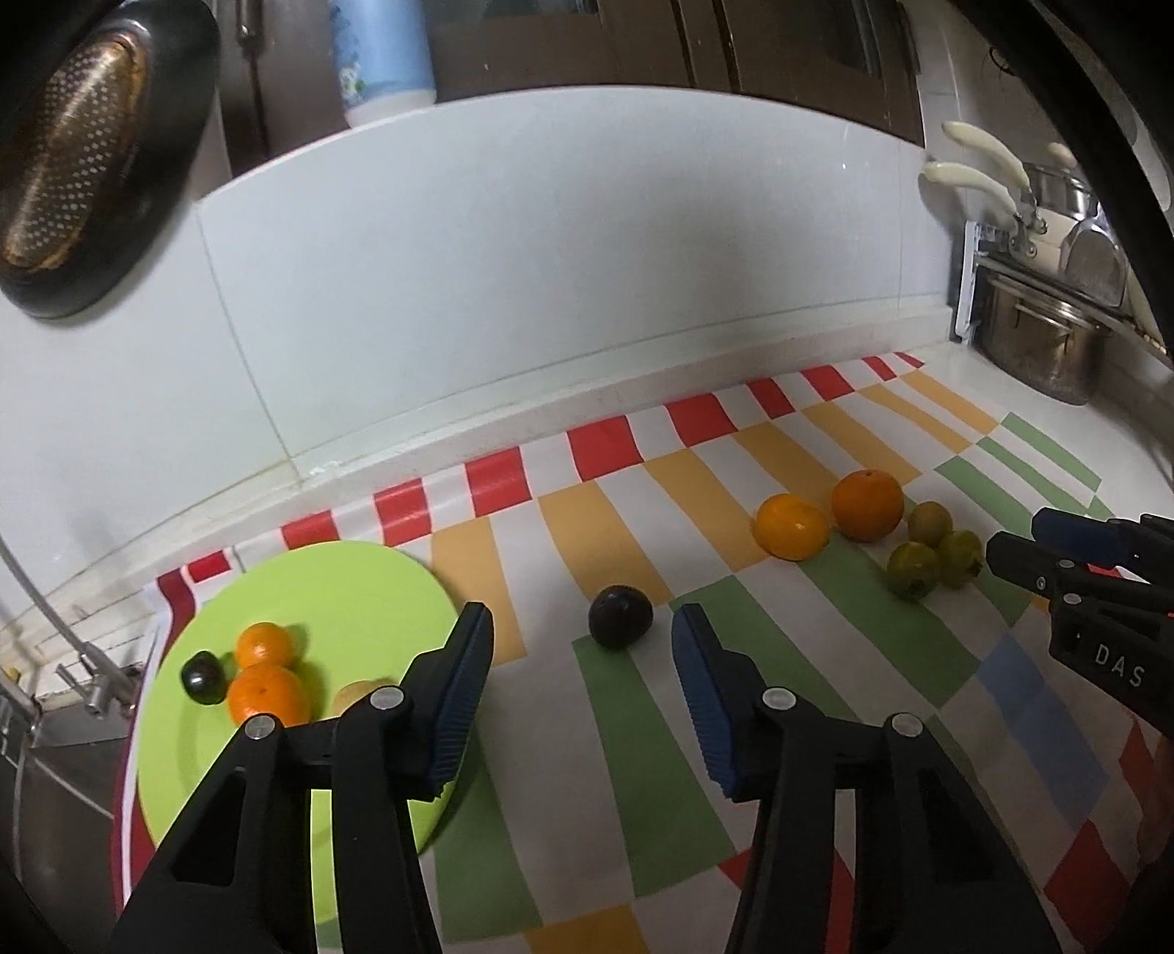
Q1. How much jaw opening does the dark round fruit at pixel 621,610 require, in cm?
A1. The physical width of the dark round fruit at pixel 621,610 comes out to 2.8 cm.

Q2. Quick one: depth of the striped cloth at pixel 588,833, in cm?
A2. Measured from the camera, the striped cloth at pixel 588,833 is 12.6 cm away.

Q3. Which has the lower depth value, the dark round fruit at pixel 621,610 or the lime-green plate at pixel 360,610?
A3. Of the dark round fruit at pixel 621,610 and the lime-green plate at pixel 360,610, nearest the camera position is the dark round fruit.

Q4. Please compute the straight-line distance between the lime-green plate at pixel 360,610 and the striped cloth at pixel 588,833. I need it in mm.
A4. The distance of the lime-green plate at pixel 360,610 from the striped cloth at pixel 588,833 is about 156 mm.

